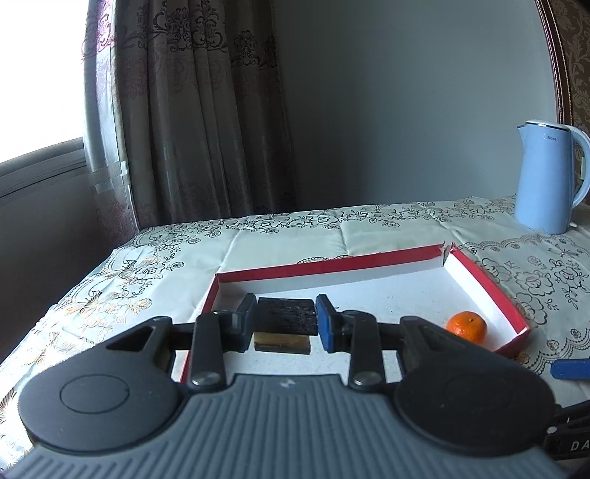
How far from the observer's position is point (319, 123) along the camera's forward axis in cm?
118.2

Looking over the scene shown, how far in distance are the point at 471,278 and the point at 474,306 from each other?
38 millimetres

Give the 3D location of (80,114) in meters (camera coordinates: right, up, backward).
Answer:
(-0.607, 0.349, -0.579)

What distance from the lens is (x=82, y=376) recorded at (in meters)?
0.049

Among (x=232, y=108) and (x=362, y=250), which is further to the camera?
(x=232, y=108)

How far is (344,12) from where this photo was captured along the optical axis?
0.918 meters

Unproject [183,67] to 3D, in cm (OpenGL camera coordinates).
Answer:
(-32.5, 51.8, -70.1)

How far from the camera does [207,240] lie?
52.5cm

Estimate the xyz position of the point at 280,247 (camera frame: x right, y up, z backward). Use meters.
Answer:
(-0.012, -0.024, -0.462)

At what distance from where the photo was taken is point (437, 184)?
3.337ft

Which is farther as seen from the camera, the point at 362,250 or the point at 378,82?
the point at 378,82

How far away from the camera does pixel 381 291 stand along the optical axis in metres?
0.316

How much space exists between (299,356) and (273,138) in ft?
3.763

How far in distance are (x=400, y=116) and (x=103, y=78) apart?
1075 mm

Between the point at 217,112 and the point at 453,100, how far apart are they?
0.899 metres

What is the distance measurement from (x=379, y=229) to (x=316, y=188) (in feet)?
2.751

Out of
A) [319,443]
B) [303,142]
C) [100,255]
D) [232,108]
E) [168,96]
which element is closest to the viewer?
[319,443]

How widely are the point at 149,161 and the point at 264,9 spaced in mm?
985

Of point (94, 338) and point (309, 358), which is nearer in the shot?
point (309, 358)

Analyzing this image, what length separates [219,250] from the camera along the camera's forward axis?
0.477 m

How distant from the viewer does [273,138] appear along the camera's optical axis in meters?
1.236

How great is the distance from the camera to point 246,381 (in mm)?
60

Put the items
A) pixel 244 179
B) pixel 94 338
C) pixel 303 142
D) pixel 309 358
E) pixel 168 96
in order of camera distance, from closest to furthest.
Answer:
pixel 309 358
pixel 94 338
pixel 168 96
pixel 244 179
pixel 303 142
